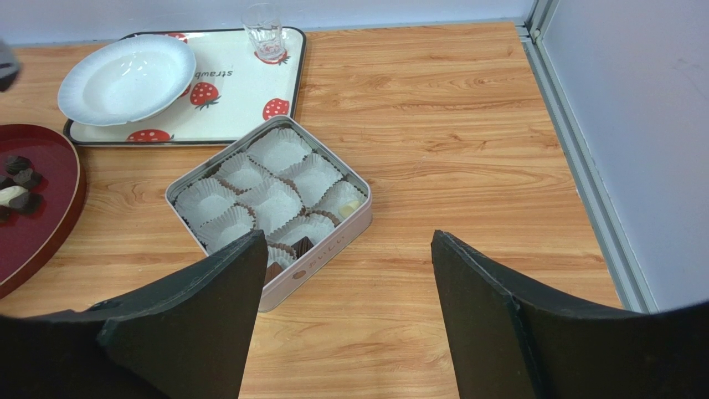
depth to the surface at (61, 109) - 20.3 in
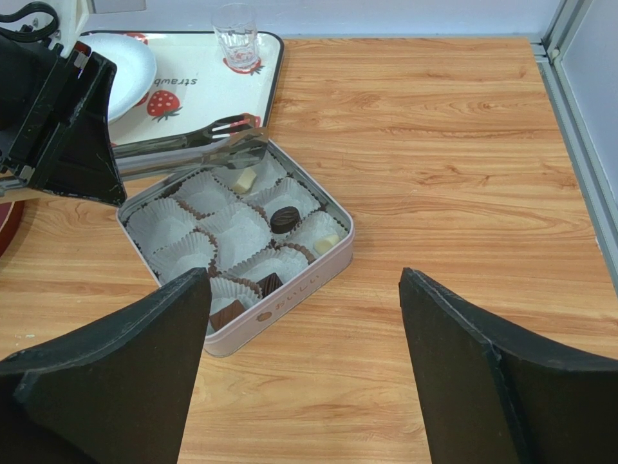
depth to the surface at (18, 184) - 11.3 in
